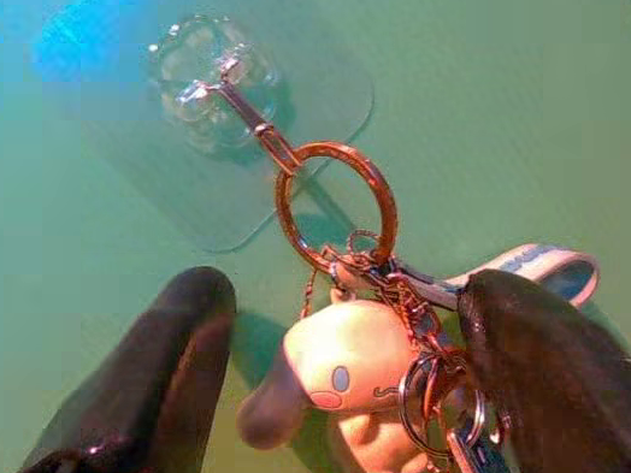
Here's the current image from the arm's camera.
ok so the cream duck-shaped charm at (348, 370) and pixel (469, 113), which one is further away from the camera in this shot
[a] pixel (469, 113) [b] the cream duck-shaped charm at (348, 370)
[a]
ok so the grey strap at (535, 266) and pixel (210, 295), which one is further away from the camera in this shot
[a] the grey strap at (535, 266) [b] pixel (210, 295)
[a]
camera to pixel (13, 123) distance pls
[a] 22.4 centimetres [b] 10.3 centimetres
[b]
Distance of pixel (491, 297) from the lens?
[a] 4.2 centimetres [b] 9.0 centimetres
[b]
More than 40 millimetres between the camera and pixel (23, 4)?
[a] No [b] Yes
[b]
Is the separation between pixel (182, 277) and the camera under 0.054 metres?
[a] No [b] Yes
[a]
